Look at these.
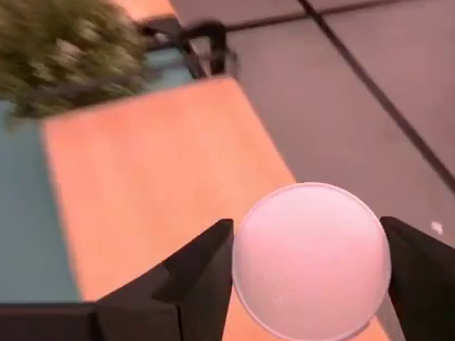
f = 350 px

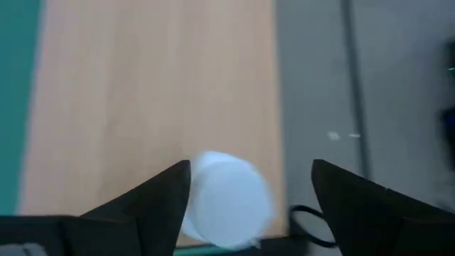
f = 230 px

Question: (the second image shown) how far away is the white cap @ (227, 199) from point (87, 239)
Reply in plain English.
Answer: About 0.072 m, straight-line.

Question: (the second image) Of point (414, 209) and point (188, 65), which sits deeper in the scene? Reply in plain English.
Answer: Point (188, 65) is the more distant one.

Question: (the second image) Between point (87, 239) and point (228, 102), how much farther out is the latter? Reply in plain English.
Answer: Estimated 0.165 m.

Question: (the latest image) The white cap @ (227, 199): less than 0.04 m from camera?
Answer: No.

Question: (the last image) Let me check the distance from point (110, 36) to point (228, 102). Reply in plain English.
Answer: Best guess: 0.111 m.

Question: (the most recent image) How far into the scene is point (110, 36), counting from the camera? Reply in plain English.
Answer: Close to 0.186 m.

